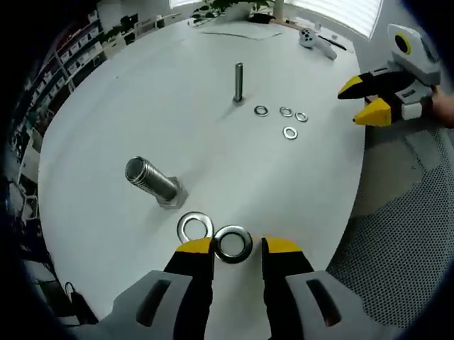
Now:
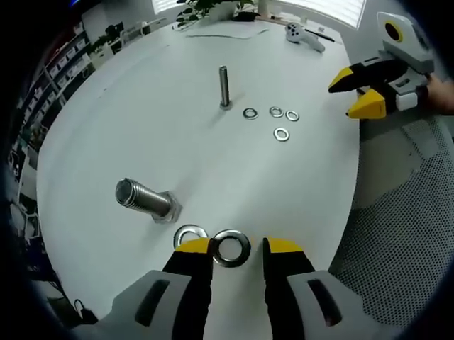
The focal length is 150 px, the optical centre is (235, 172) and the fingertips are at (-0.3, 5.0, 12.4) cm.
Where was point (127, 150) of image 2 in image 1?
[137, 135]
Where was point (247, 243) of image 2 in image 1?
[249, 239]
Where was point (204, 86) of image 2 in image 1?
[218, 81]
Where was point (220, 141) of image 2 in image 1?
[231, 134]
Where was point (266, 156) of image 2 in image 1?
[274, 152]
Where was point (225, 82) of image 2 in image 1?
[239, 78]
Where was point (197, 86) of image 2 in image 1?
[211, 80]
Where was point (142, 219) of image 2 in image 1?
[148, 202]
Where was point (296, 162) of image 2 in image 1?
[303, 161]
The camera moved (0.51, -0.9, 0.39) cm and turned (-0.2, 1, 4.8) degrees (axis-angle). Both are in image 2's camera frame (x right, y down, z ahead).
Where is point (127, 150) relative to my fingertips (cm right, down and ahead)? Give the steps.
Same point in image 1: (137, 135)
Lens distortion: too large to triangulate
Estimated depth ≈ 16.8 cm
Right of the camera ≈ -15.2 cm
Down from the camera ≈ -3.0 cm
From the fingertips = (right, down, depth) - fingertips = (-15.2, -3.0, 16.8) - (-0.3, 5.0, 12.4) = (-14.9, -8.0, 4.4) cm
Between the fingers? no
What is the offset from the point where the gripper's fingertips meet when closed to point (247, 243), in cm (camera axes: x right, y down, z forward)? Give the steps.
Same point in image 1: (249, 239)
Lens distortion: too large to triangulate
Estimated depth ≈ 12.5 cm
Right of the camera ≈ 1.0 cm
Down from the camera ≈ 6.4 cm
From the fingertips = (right, down, depth) - fingertips = (1.0, 6.4, 12.5) - (-0.3, 5.0, 12.4) = (1.3, 1.4, 0.1) cm
Between the fingers? maybe
